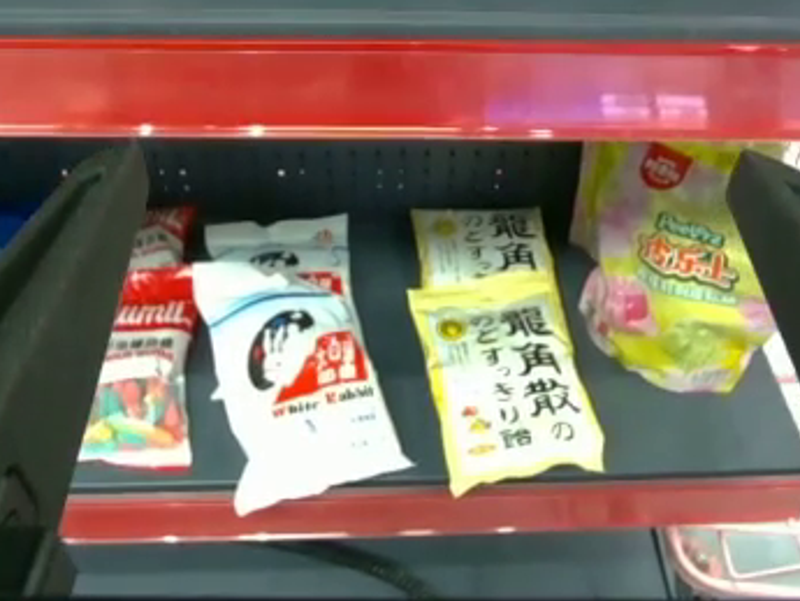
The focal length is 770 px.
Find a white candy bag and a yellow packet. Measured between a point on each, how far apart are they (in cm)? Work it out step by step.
White candy bag: pixel (297, 377), depth ≈ 57.9 cm
Yellow packet: pixel (518, 423), depth ≈ 58.1 cm
Gap across the image ≈ 17.1 cm
Depth gap = 58.1 − 57.9 = 0.2 cm
Distance = √(gap across the image² + depth gap²) = √(17.1² + 0.2²) = 17.1 cm
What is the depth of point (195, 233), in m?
0.718
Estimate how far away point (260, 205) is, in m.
0.735
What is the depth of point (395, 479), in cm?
56.5
